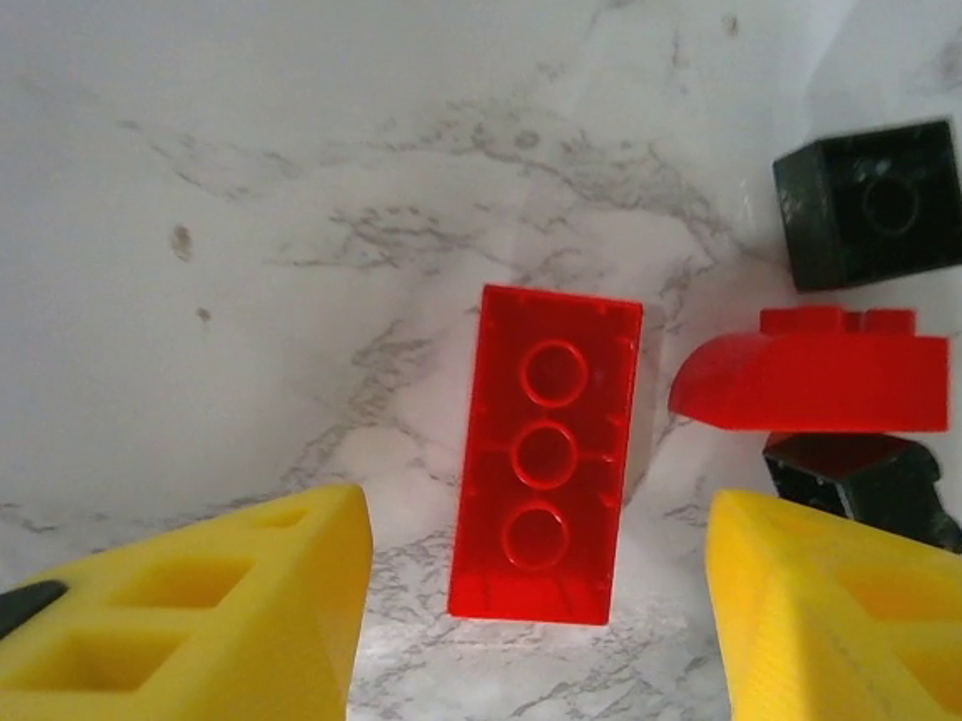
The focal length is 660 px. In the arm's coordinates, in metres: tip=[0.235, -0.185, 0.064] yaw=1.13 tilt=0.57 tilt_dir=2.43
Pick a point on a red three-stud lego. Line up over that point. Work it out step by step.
Red three-stud lego: pixel (544, 454)
Where the gripper would land: (512, 474)
Gap right in the picture ≈ 0.006 m
Gap up in the picture ≈ 0.004 m
Picture right, in the arm's axes = (cos(yaw), sin(yaw)) = (cos(1.13), sin(1.13)) = (0.427, 0.904)
Picture up, in the arm's axes = (-sin(yaw), cos(yaw)) = (-0.904, 0.427)
Move = gap right * picture right + gap up * picture up = 0.006 * (0.427, 0.904) + 0.004 * (-0.904, 0.427) = (-0.001, 0.007) m
Goal = tip + move = (0.235, -0.185) + (-0.001, 0.007) = (0.234, -0.178) m
Length of the move = sqrt((-0.001)^2 + 0.007^2) = 0.007 m
Lined up to begin with (within 0.02 m)? 0.007 < 0.02, so yes
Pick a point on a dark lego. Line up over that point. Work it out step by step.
Dark lego: pixel (854, 479)
Where the gripper would land: (512, 474)
Gap right in the picture ≈ 0.064 m
Gap up in the picture ≈ 0.000 m
Picture right, in the arm's axes = (cos(yaw), sin(yaw)) = (cos(1.13), sin(1.13)) = (0.427, 0.904)
Picture up, in the arm's axes = (-sin(yaw), cos(yaw)) = (-0.904, 0.427)
Move = gap right * picture right + gap up * picture up = 0.064 * (0.427, 0.904) + 0.000 * (-0.904, 0.427) = (0.027, 0.058) m
Goal = tip + move = (0.235, -0.185) + (0.027, 0.058) = (0.262, -0.127) m
Length of the move = sqrt(0.027^2 + 0.058^2) = 0.064 m
Lined up to begin with (within 0.02 m)? 0.064 >= 0.02, so no
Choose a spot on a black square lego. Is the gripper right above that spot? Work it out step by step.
Black square lego: pixel (874, 203)
Where the gripper would land: (512, 474)
Gap right in the picture ≈ 0.075 m
Gap up in the picture ≈ 0.055 m
Picture right, in the arm's axes = (cos(yaw), sin(yaw)) = (cos(1.13), sin(1.13)) = (0.427, 0.904)
Picture up, in the arm's axes = (-sin(yaw), cos(yaw)) = (-0.904, 0.427)
Move = gap right * picture right + gap up * picture up = 0.075 * (0.427, 0.904) + 0.055 * (-0.904, 0.427) = (-0.018, 0.091) m
Goal = tip + move = (0.235, -0.185) + (-0.018, 0.091) = (0.217, -0.094) m
Length of the move = sqrt((-0.018)^2 + 0.091^2) = 0.093 m
Lined up (within 0.02 m)? 0.093 >= 0.02, so no
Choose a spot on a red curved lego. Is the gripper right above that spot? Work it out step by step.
Red curved lego: pixel (812, 382)
Where the gripper would land: (512, 474)
Gap right in the picture ≈ 0.054 m
Gap up in the picture ≈ 0.019 m
Picture right, in the arm's axes = (cos(yaw), sin(yaw)) = (cos(1.13), sin(1.13)) = (0.427, 0.904)
Picture up, in the arm's axes = (-sin(yaw), cos(yaw)) = (-0.904, 0.427)
Move = gap right * picture right + gap up * picture up = 0.054 * (0.427, 0.904) + 0.019 * (-0.904, 0.427) = (0.006, 0.057) m
Goal = tip + move = (0.235, -0.185) + (0.006, 0.057) = (0.241, -0.128) m
Length of the move = sqrt(0.006^2 + 0.057^2) = 0.057 m
Lined up (within 0.02 m)? 0.057 >= 0.02, so no
